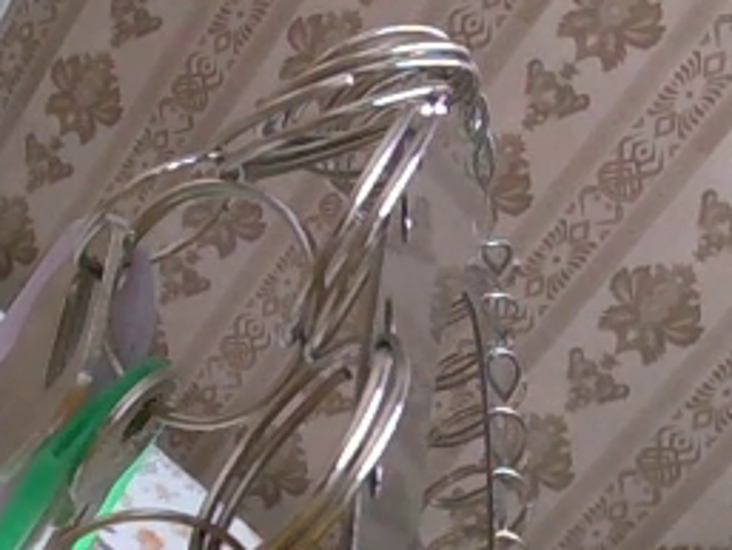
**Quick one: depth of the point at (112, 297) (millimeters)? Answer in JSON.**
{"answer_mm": 109}

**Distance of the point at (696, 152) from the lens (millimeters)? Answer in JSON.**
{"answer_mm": 726}

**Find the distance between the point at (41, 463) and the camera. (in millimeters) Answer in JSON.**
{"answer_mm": 112}

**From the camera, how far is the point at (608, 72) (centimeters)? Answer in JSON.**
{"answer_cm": 73.4}

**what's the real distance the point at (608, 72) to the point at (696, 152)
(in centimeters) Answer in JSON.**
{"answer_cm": 7.7}

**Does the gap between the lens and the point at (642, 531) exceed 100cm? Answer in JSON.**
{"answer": false}

